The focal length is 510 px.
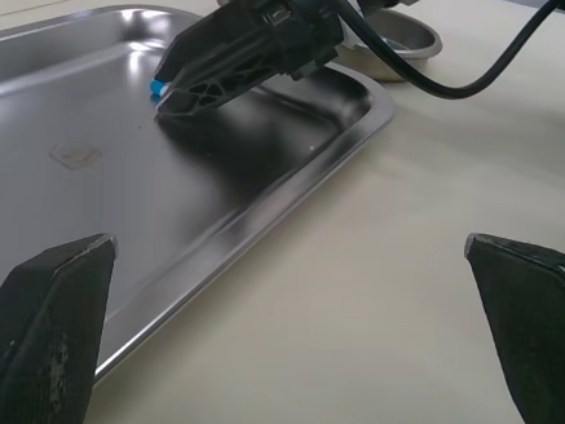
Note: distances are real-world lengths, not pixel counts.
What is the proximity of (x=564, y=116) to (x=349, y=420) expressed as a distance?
0.283m

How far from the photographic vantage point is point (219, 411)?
140 mm

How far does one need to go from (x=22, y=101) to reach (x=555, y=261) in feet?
0.879

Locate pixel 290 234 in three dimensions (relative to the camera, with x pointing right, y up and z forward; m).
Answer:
(0.003, -0.009, 0.204)

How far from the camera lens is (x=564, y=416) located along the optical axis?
7.5 centimetres

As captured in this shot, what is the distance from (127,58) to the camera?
0.327 m

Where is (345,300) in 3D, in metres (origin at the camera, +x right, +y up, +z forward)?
(0.022, -0.031, 0.181)

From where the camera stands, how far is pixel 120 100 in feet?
0.917

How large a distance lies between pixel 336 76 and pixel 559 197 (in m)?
0.131

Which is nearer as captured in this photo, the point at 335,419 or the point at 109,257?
the point at 109,257

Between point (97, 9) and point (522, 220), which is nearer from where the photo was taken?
point (522, 220)

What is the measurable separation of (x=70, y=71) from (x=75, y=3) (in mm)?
127

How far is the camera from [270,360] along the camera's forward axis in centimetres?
15.6

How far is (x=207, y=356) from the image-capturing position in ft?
0.502

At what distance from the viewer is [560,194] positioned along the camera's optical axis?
260mm

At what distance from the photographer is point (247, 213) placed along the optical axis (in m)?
0.186

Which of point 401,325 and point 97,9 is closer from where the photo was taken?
point 401,325

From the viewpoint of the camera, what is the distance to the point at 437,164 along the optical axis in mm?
266

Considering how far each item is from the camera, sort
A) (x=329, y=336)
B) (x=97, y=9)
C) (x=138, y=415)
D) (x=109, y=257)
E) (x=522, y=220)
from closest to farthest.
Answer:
(x=109, y=257)
(x=138, y=415)
(x=329, y=336)
(x=522, y=220)
(x=97, y=9)

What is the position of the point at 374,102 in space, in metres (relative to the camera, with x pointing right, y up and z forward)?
(0.048, 0.056, 0.266)

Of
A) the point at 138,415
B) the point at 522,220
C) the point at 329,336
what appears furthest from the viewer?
the point at 522,220

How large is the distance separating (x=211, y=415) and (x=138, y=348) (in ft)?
0.088

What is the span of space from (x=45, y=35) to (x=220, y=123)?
124mm
